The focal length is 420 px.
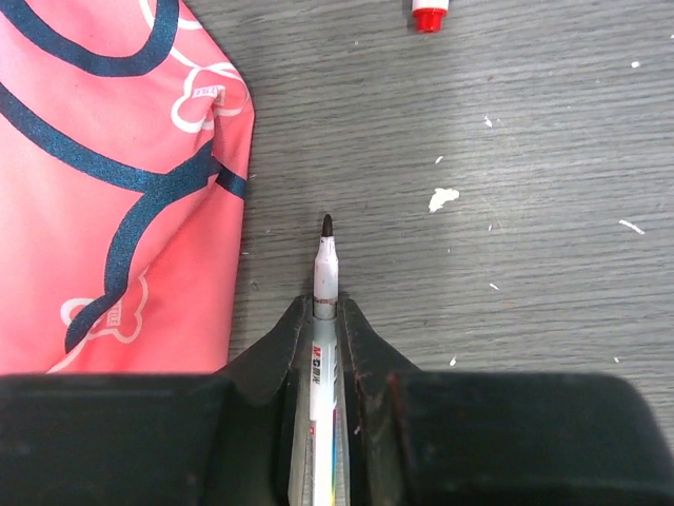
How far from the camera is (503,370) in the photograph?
15.7 centimetres

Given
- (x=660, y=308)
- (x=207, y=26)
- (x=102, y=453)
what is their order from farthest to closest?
(x=660, y=308) → (x=207, y=26) → (x=102, y=453)

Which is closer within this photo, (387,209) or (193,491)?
(193,491)

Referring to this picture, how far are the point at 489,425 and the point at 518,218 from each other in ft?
0.397

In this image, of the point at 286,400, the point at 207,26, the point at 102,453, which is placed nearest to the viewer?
the point at 102,453

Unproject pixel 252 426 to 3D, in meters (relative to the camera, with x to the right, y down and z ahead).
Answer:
(-0.009, 0.020, 0.049)

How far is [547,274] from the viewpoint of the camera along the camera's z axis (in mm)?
144

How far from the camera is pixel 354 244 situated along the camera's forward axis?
143mm

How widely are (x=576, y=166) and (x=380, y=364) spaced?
0.098m

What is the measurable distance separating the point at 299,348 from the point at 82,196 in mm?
67

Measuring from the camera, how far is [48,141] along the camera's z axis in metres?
0.099

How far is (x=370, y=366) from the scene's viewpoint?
0.279 ft

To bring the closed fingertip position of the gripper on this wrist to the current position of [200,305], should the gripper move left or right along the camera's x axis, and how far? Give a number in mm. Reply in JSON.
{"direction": "left", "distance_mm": 40}

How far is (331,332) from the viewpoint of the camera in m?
0.151

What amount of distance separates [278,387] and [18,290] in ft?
0.276

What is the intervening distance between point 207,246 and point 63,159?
0.045 metres

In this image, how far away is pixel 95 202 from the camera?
0.104 metres

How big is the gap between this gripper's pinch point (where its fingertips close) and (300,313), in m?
0.024

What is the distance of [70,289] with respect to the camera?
110 mm

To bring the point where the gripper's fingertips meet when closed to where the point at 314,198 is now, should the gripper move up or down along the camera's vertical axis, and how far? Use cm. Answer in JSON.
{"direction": "up", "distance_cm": 3.8}

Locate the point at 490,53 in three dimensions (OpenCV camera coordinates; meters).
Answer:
(0.048, -0.061, 0.123)

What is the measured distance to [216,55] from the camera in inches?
4.67

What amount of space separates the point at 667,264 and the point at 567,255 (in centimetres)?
3.5

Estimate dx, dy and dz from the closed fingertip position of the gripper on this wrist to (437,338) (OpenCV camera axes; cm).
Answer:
(4.2, 1.2, 0.4)

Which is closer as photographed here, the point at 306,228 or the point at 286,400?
the point at 286,400

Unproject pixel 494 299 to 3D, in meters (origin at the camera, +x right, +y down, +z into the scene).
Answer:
(0.059, 0.015, 0.148)

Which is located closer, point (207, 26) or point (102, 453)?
point (102, 453)
